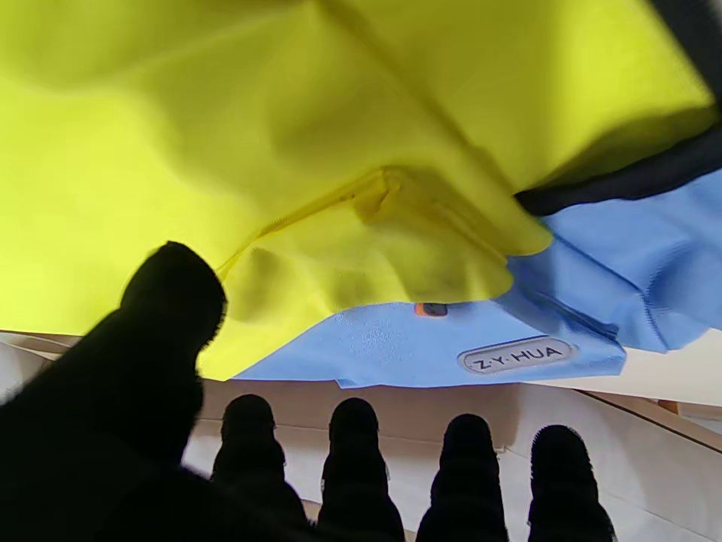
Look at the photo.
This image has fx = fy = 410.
pixel (608, 404) depth from viewpoint (cm)	45.3
dist pixel (444, 413) to pixel (608, 404) (cm)	18.8
range pixel (688, 508) to pixel (684, 430) (cm)	8.0
